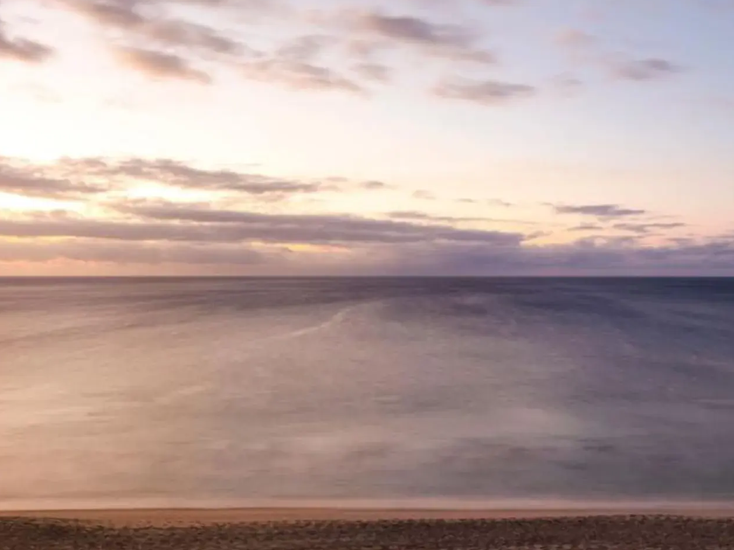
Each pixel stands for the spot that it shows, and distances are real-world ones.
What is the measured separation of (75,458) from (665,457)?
64.0 ft

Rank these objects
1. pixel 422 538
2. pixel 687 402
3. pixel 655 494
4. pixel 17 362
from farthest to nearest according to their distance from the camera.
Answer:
1. pixel 17 362
2. pixel 687 402
3. pixel 655 494
4. pixel 422 538

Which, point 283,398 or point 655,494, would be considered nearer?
point 655,494

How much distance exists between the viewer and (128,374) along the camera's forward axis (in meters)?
58.0

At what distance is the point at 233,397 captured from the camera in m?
47.3

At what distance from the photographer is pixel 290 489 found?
27506 millimetres

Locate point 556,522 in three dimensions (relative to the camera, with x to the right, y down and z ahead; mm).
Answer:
(4076, 5314, 20029)

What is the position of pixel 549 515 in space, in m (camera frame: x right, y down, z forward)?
(4.32, 5.66, 22.03)

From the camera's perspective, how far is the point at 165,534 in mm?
19999

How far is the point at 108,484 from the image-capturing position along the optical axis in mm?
29070

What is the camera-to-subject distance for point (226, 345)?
76378 mm

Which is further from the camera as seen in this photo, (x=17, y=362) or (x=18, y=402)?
(x=17, y=362)

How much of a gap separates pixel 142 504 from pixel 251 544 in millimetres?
8188

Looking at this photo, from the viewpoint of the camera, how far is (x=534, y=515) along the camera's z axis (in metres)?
22.1

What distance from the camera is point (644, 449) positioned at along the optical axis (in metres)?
31.5

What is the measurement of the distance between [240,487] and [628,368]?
34.5 metres

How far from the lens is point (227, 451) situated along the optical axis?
33.5 m

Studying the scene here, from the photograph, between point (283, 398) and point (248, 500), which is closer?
point (248, 500)

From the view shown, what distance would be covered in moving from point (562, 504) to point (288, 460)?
34.8ft

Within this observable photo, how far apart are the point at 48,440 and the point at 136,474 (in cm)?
765

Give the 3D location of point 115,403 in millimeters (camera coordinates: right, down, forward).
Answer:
(-11388, 5965, 46095)

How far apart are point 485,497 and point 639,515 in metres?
5.80

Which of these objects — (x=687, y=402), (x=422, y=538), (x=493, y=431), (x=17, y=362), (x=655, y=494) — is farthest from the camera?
(x=17, y=362)
